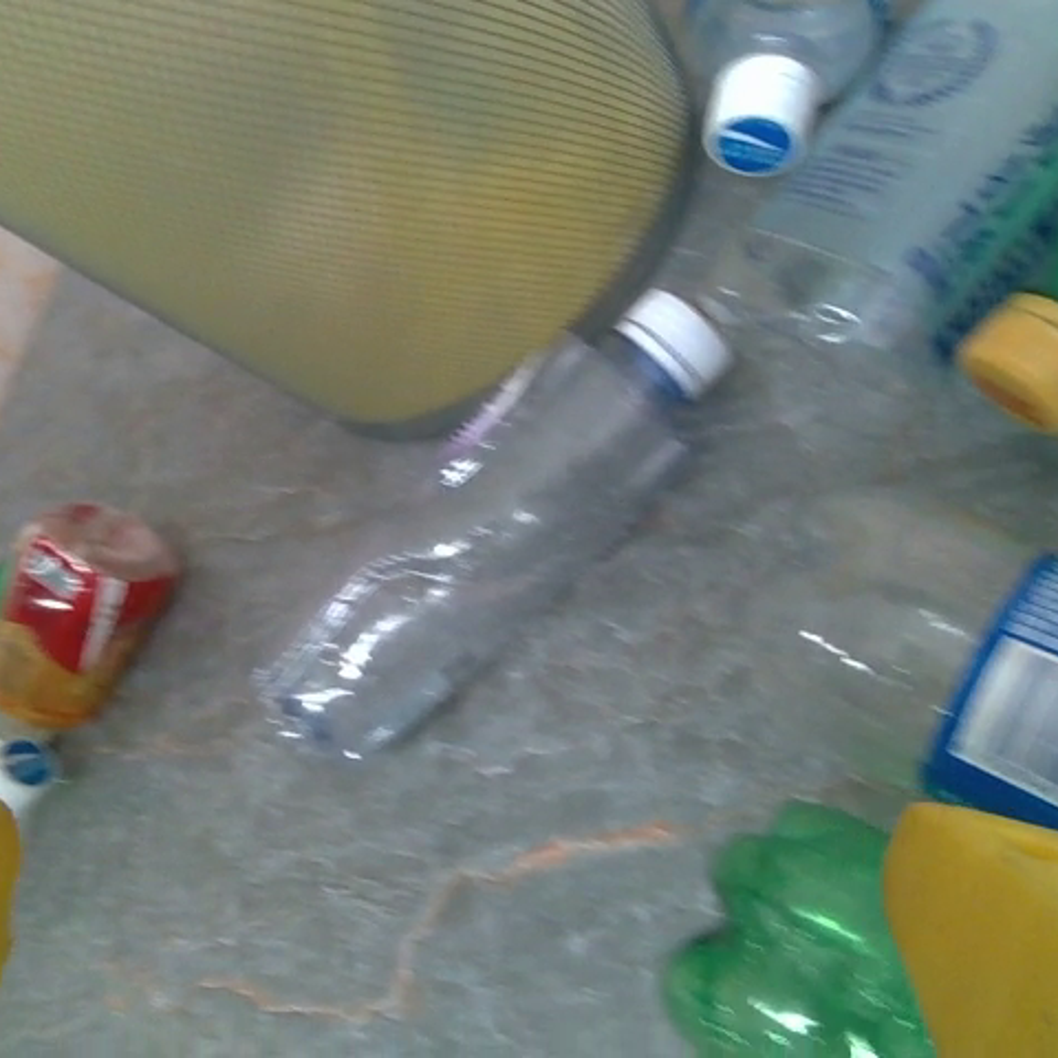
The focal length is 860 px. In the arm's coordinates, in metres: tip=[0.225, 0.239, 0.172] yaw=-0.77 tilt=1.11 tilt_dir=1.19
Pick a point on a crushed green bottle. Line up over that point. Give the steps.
Crushed green bottle: at (796, 970)
Going straight down, the gripper lands at: (796, 920)
Gap right in the image ≈ -0.001 m
Gap up in the image ≈ -0.009 m
Image right, in the arm's axes = (cos(yaw), sin(yaw)) = (cos(-0.77), sin(-0.77)) = (0.718, -0.696)
Image up, in the arm's axes = (-sin(yaw), cos(yaw)) = (0.696, 0.718)
Move = gap right · image right + gap up · image up = -0.001 · (0.718, -0.696) + (-0.009) · (0.696, 0.718) = (-0.007, -0.006) m
Target = tip + move = (0.225, 0.239) + (-0.007, -0.006) = (0.218, 0.233) m
Length of the move = √((-0.007)² + (-0.006)²) = 0.009 m
Already lined up (within 0.02 m)? 0.009 < 0.02, so yes
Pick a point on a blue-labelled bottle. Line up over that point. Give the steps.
Blue-labelled bottle: at (1050, 706)
Going straight down, the gripper lands at: (796, 920)
Gap right in the image ≈ 0.054 m
Gap up in the image ≈ 0.029 m
Image right, in the arm's axes = (cos(yaw), sin(yaw)) = (cos(-0.77), sin(-0.77)) = (0.718, -0.696)
Image up, in the arm's axes = (-sin(yaw), cos(yaw)) = (0.696, 0.718)
Move = gap right · image right + gap up · image up = 0.054 · (0.718, -0.696) + 0.029 · (0.696, 0.718) = (0.059, -0.017) m
Target = tip + move = (0.225, 0.239) + (0.059, -0.017) = (0.284, 0.222) m
Length of the move = √(0.059² + (-0.017)²) = 0.061 m
Already lined up (within 0.02 m)? 0.061 ≥ 0.02, so no
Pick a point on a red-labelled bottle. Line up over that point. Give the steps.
Red-labelled bottle: at (71, 607)
Going straight down, the gripper lands at: (796, 920)
Gap right in the image ≈ -0.276 m
Gap up in the image ≈ 0.136 m
Image right, in the arm's axes = (cos(yaw), sin(yaw)) = (cos(-0.77), sin(-0.77)) = (0.718, -0.696)
Image up, in the arm's axes = (-sin(yaw), cos(yaw)) = (0.696, 0.718)
Move = gap right · image right + gap up · image up = -0.276 · (0.718, -0.696) + 0.136 · (0.696, 0.718) = (-0.104, 0.290) m
Target = tip + move = (0.225, 0.239) + (-0.104, 0.290) = (0.121, 0.529) m
Length of the move = √((-0.104)² + 0.290²) = 0.308 m
Already lined up (within 0.02 m)? 0.308 ≥ 0.02, so no
